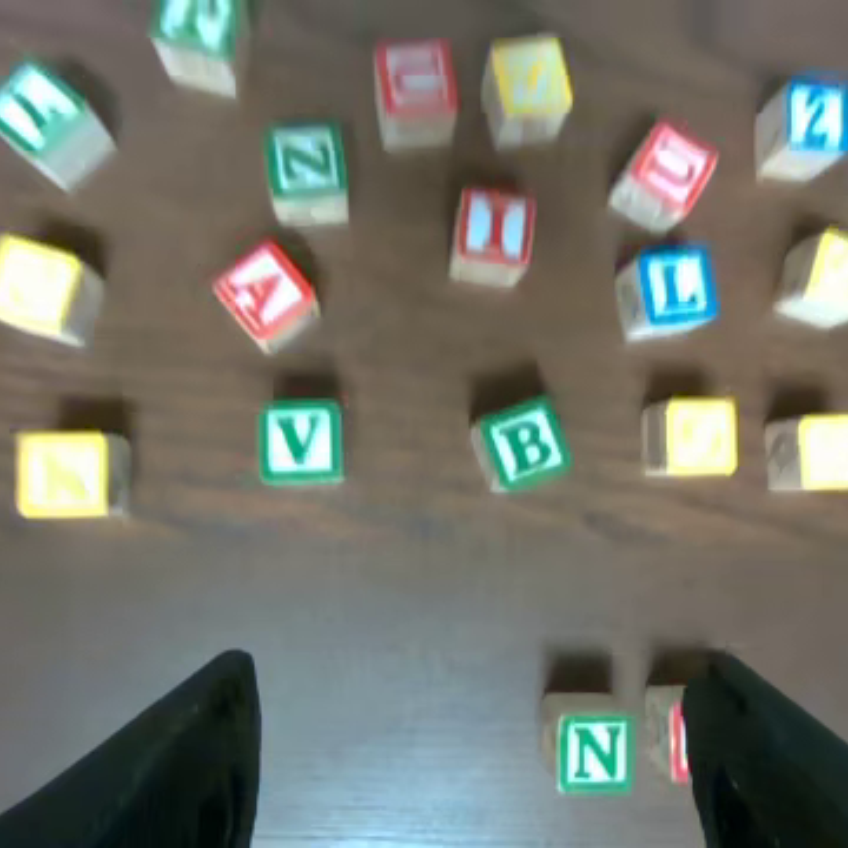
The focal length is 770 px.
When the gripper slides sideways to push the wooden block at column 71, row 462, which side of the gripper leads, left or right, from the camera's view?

Left.

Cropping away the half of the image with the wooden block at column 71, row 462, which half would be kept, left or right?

Right.

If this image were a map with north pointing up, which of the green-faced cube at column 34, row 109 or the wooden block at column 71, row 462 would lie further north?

The green-faced cube.

